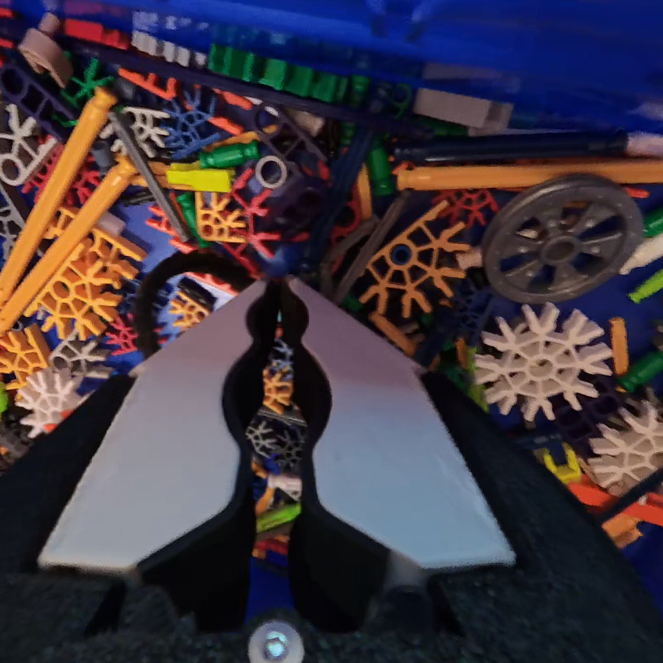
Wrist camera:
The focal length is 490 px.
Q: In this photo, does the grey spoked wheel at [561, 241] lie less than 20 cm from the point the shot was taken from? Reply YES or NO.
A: YES
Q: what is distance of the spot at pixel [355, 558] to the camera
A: approx. 6.9 cm
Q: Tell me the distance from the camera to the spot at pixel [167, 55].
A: approx. 12.5 cm
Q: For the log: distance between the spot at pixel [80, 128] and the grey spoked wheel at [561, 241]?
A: approx. 13.5 cm
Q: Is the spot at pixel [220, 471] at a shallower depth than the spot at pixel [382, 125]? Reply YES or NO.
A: YES
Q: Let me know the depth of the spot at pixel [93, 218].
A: approx. 14.7 cm
